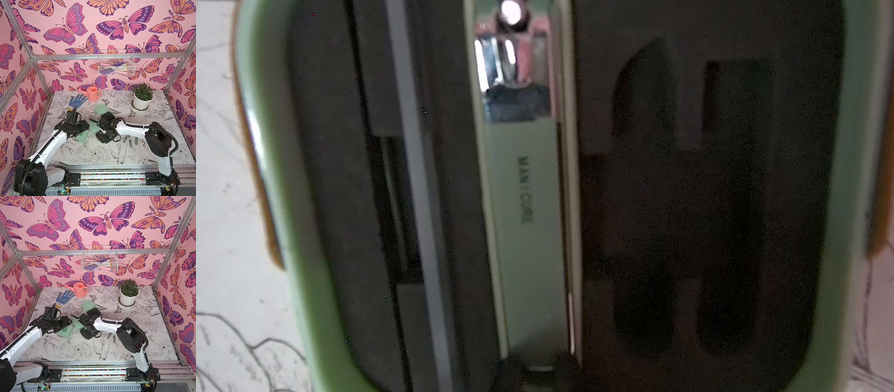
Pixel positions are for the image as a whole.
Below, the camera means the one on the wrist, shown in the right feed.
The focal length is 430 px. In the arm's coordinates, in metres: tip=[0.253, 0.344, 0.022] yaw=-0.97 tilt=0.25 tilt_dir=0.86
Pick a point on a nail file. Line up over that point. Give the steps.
Nail file: pixel (417, 187)
Where the gripper would land: (540, 381)
Error right in the picture: about -0.024 m
Error up in the picture: about 0.043 m
Picture right, in the arm's axes = (cos(yaw), sin(yaw)) = (cos(-0.97), sin(-0.97)) = (0.565, -0.825)
Picture up, in the arm's axes = (-sin(yaw), cos(yaw)) = (0.825, 0.565)
Move = error right * picture right + error up * picture up = -0.024 * (0.565, -0.825) + 0.043 * (0.825, 0.565) = (0.022, 0.044) m
Goal = tip + move = (0.253, 0.344) + (0.022, 0.044) = (0.275, 0.388) m
Length of the move = sqrt(0.022^2 + 0.044^2) = 0.049 m
Lined up to begin with (within 0.02 m)? 0.049 >= 0.02, so no
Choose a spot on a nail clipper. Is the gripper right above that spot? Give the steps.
Nail clipper: pixel (524, 174)
Where the gripper would land: (540, 381)
Error right in the picture: about -0.004 m
Error up in the picture: about 0.046 m
Picture right, in the arm's axes = (cos(yaw), sin(yaw)) = (cos(-0.97), sin(-0.97)) = (0.565, -0.825)
Picture up, in the arm's axes = (-sin(yaw), cos(yaw)) = (0.825, 0.565)
Move = error right * picture right + error up * picture up = -0.004 * (0.565, -0.825) + 0.046 * (0.825, 0.565) = (0.036, 0.029) m
Goal = tip + move = (0.253, 0.344) + (0.036, 0.029) = (0.289, 0.373) m
Length of the move = sqrt(0.036^2 + 0.029^2) = 0.046 m
Lined up (within 0.02 m)? 0.046 >= 0.02, so no
